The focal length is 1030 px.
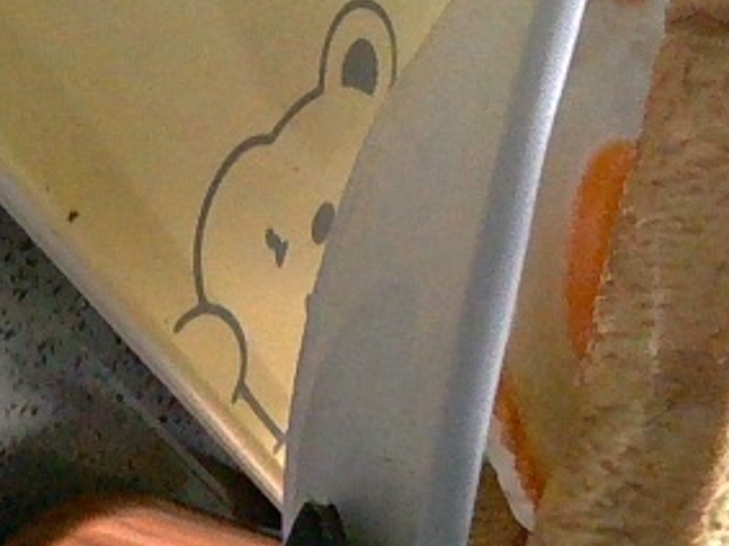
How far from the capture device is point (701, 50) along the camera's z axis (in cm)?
13.5

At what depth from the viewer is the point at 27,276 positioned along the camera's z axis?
157 mm

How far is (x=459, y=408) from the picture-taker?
0.236ft

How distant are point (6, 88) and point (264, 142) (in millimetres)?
68

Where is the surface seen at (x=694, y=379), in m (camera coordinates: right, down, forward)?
(0.039, 0.013, 0.126)

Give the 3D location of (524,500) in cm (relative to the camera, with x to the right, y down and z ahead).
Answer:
(2.2, 3.2, 14.3)

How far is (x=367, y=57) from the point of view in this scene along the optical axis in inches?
9.19

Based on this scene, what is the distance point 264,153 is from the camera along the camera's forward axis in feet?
0.670

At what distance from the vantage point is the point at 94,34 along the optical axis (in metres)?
0.157

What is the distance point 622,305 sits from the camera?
13.2 centimetres

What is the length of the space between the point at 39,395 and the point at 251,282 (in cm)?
5.6

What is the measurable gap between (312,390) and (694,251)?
0.054 meters

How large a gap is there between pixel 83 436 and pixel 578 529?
0.088m

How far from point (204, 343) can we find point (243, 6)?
0.063 meters

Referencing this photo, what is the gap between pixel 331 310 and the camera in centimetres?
10.3

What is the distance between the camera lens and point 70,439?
172 millimetres

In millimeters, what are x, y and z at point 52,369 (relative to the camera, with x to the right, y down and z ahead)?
(-51, 16, 165)
